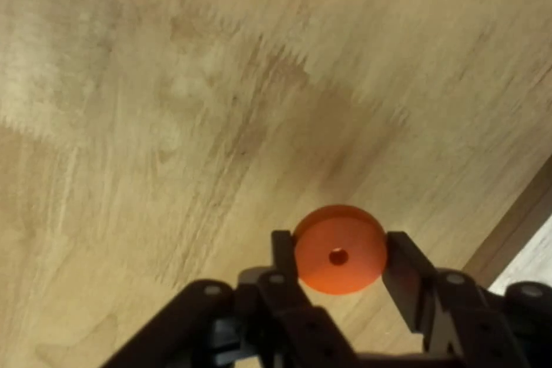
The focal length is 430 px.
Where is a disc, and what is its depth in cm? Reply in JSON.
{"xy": [339, 276], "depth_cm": 16.4}
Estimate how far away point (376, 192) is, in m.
0.197
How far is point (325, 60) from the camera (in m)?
0.171
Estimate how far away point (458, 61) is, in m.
0.168
